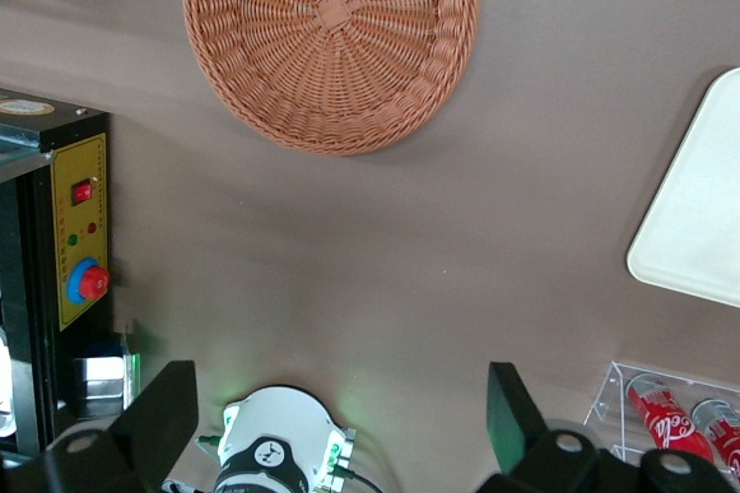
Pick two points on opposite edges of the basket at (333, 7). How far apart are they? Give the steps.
Physical size ≈ 28.8 cm
Edges: (187, 26), (475, 26)
Size in the image = 475 - 187 = 288 px
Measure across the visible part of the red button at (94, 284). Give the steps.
Physical size ≈ 4.0 cm
Edges: (90, 298), (100, 267)
Size in the image = √((100 - 90)² + (298 - 267)²) = 33 px
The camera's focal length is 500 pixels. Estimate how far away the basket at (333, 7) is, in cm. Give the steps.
Distance = focal length × physical size / size in the image = 500 × 28.8 / 288 = 50.0 cm
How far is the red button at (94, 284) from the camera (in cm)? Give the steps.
Distance = focal length × physical size / size in the image = 500 × 4.0 / 33 = 60.6 cm
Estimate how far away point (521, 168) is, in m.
0.577
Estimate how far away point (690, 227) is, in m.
0.582
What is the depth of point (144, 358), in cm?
73.6
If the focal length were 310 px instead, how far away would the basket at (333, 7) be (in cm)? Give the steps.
Distance = focal length × physical size / size in the image = 310 × 28.8 / 288 = 31.0 cm
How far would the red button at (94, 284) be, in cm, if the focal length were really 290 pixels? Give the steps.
Distance = focal length × physical size / size in the image = 290 × 4.0 / 33 = 35.2 cm
